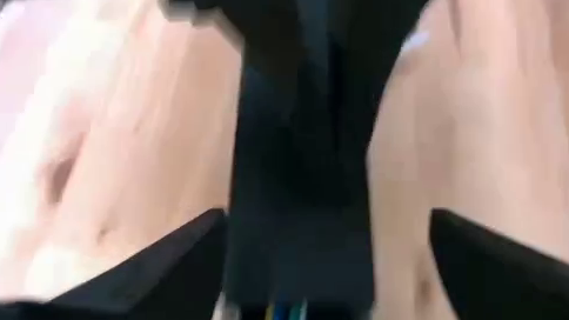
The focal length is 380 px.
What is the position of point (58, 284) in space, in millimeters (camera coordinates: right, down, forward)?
(-110, 61, 189)

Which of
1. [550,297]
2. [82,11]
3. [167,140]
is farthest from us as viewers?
[82,11]

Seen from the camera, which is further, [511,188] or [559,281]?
[511,188]

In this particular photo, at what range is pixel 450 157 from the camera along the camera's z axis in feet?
0.634

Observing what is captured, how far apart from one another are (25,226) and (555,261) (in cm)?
23.1

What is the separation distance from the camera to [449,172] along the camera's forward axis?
190mm

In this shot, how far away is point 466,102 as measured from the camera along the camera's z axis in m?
0.205

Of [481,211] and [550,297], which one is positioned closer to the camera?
[550,297]

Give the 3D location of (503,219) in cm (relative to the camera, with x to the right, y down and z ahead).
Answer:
(10.5, 2.8, 17.7)

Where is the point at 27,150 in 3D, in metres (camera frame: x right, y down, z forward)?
(-0.148, -0.006, 0.224)

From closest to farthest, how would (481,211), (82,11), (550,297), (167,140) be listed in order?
(550,297) < (481,211) < (167,140) < (82,11)

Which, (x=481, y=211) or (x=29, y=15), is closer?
(x=481, y=211)

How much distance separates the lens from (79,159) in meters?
0.218

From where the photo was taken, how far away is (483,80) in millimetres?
210

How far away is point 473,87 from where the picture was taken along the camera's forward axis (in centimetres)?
20.9

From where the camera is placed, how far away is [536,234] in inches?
6.77

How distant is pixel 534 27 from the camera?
0.221 m

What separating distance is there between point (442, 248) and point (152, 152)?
0.547 feet

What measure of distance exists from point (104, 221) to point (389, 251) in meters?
0.145

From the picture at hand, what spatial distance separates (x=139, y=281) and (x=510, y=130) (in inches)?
7.80

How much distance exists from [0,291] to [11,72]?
141 mm

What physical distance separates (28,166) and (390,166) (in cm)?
20.1

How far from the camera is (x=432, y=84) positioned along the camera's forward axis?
21.3 centimetres
